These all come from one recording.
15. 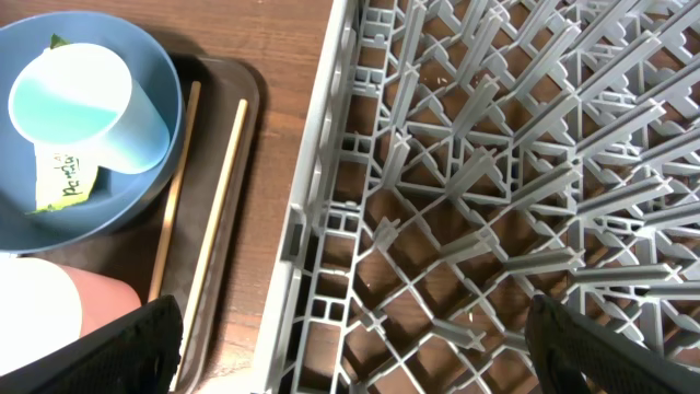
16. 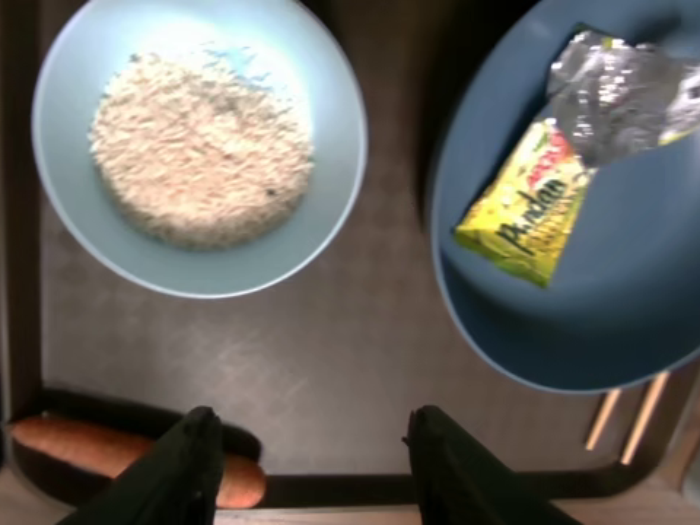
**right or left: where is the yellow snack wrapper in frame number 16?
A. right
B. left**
A.

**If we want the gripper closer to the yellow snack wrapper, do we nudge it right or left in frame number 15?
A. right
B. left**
B.

